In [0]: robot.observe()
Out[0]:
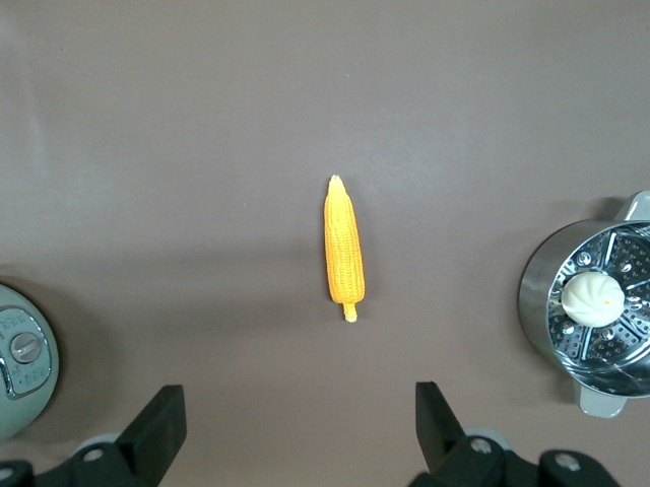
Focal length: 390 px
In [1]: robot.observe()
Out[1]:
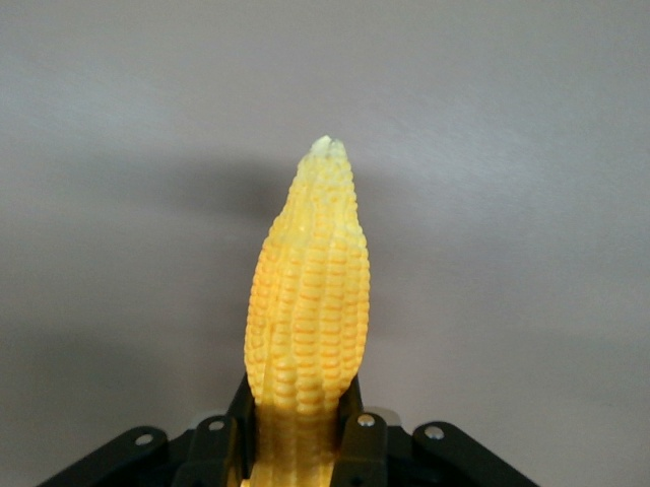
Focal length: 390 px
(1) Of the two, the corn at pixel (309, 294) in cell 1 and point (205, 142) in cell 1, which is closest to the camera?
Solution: The corn at pixel (309, 294) in cell 1.
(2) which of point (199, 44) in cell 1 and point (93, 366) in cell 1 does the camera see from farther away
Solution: Point (93, 366) in cell 1.
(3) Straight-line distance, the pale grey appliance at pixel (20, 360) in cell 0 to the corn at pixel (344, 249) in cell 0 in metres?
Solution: About 0.447 m.
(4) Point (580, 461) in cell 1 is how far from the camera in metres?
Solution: About 0.269 m.
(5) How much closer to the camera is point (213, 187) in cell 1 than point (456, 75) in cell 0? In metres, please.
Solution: 0.283 m.
